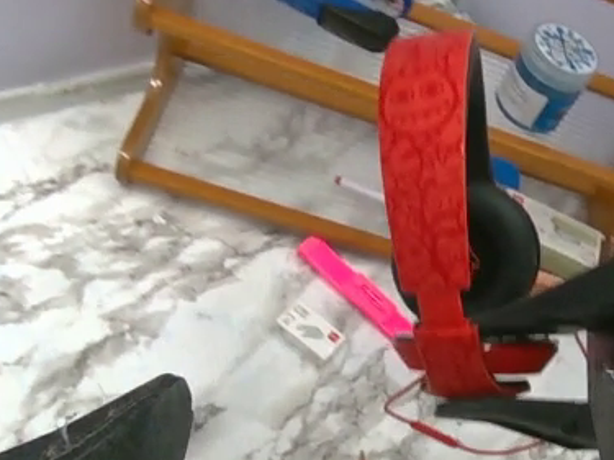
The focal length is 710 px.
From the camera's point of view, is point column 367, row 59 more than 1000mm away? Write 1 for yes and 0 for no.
0
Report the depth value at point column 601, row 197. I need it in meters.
0.737m
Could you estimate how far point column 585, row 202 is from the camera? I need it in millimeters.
757mm
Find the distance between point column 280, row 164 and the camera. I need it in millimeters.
732mm
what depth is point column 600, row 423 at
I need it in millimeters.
138mm
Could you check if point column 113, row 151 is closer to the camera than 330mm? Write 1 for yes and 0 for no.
0
